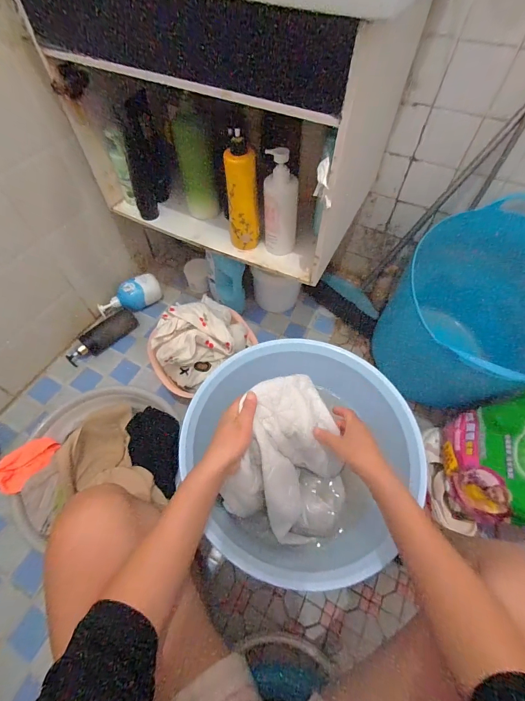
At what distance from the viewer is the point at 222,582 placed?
2.220ft

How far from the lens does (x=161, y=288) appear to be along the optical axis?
1062 mm

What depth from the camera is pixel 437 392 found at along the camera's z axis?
2.629 ft

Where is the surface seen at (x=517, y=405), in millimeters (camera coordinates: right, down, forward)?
(505, 109, 617)

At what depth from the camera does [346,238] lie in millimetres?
1066

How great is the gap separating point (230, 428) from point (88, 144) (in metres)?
0.724

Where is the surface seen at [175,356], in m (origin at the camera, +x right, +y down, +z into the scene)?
(-0.210, 0.014, 0.751)

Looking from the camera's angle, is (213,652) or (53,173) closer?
(213,652)

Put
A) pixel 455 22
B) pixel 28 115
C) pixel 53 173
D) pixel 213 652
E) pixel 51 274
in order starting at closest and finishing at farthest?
pixel 213 652 → pixel 455 22 → pixel 28 115 → pixel 53 173 → pixel 51 274

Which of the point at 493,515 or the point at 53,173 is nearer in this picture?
the point at 493,515

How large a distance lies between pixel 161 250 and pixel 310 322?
58.9cm

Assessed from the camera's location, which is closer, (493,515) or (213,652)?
(213,652)

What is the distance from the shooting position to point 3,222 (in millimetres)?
708

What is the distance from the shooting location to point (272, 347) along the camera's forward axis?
0.617 m

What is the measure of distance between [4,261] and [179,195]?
448 millimetres

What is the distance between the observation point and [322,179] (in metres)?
0.464

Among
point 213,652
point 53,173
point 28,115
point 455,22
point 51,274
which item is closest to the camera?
point 213,652

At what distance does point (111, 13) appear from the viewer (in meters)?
0.562

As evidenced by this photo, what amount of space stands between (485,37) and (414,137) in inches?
7.59

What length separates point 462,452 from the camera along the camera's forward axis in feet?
2.234

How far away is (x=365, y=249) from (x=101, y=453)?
97.8 centimetres

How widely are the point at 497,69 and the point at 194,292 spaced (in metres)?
0.931

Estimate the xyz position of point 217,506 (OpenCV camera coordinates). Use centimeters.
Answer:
(-7.6, 26.5, 53.1)
